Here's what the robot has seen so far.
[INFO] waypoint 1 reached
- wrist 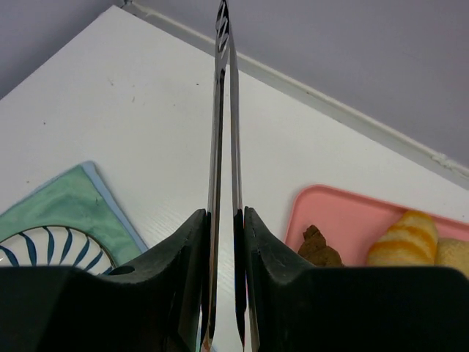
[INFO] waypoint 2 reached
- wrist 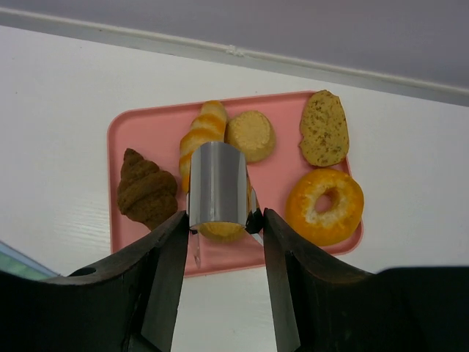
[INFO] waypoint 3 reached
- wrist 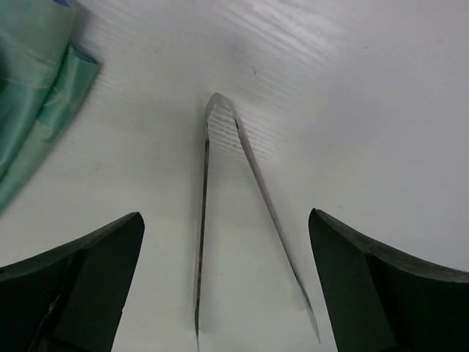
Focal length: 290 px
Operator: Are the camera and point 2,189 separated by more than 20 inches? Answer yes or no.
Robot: No.
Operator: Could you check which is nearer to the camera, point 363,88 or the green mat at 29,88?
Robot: The green mat at 29,88.
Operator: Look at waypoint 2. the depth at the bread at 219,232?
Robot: 12.5 inches.
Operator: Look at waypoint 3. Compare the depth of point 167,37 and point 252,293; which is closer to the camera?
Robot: Point 167,37.
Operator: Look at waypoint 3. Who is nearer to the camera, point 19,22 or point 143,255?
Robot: Point 19,22.
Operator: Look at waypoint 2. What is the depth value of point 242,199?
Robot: 5.0 inches.
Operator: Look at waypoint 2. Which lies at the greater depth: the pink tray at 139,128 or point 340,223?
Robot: The pink tray at 139,128.
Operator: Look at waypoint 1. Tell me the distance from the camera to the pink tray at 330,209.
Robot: 14.1 inches.
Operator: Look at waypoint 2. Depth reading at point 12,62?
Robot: 15.9 inches.
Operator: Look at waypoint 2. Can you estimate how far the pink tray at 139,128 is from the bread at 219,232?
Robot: 7.1 inches.
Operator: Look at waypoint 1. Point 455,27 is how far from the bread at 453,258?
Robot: 8.9 inches.
